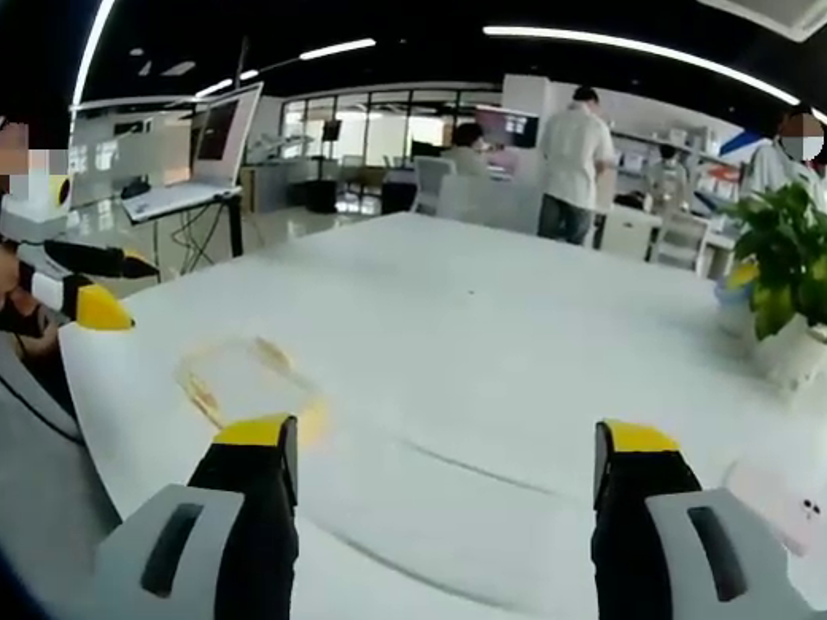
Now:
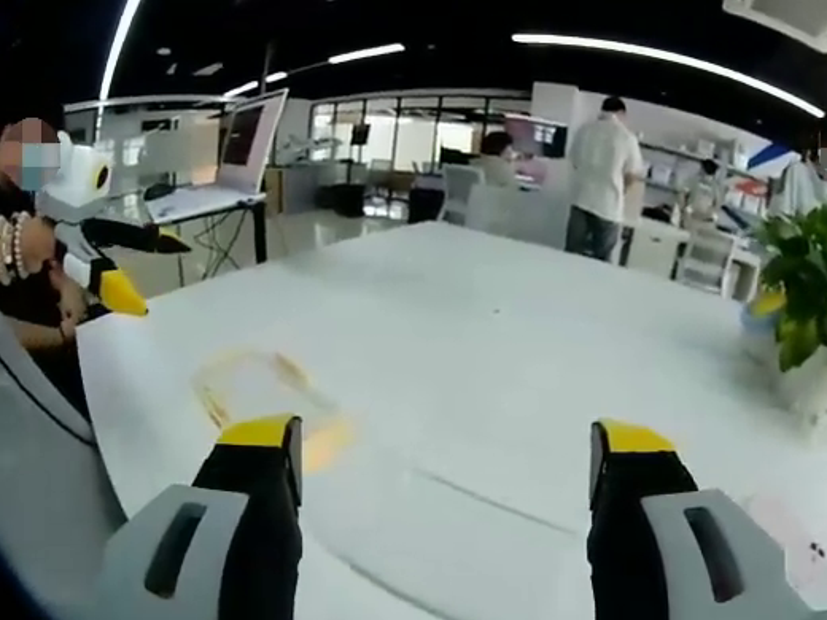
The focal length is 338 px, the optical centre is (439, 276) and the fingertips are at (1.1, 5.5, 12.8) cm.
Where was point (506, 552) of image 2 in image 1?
[500, 518]
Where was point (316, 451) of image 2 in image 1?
[305, 431]
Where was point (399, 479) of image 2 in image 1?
[386, 455]
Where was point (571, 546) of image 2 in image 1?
[563, 509]
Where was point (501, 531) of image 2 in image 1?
[493, 499]
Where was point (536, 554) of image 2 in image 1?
[528, 520]
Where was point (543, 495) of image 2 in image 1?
[532, 462]
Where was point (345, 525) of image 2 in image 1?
[337, 503]
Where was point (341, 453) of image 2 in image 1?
[328, 433]
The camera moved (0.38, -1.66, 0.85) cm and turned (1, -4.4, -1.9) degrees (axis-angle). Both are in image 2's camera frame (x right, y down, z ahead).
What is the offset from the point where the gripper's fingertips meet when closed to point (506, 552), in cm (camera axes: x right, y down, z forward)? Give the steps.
Same point in image 1: (500, 518)
Lens distortion: too large to triangulate
Depth by eye: about 18.0 cm
Right of the camera: about 4.9 cm
Down from the camera: about 20.1 cm
From the fingertips = (right, down, depth) - fingertips = (4.9, 20.1, 18.0) - (1.1, 5.5, 12.8) = (3.8, 14.6, 5.2) cm
Would closing now pinch that exact spot? no
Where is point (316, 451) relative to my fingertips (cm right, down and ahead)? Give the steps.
Same point in image 1: (305, 431)
Lens distortion: too large to triangulate
Depth by eye: about 25.6 cm
Right of the camera: about -10.9 cm
Down from the camera: about 15.6 cm
From the fingertips = (right, down, depth) - fingertips = (-10.9, 15.6, 25.6) - (1.1, 5.5, 12.8) = (-12.0, 10.1, 12.8) cm
Would closing now pinch that exact spot? no
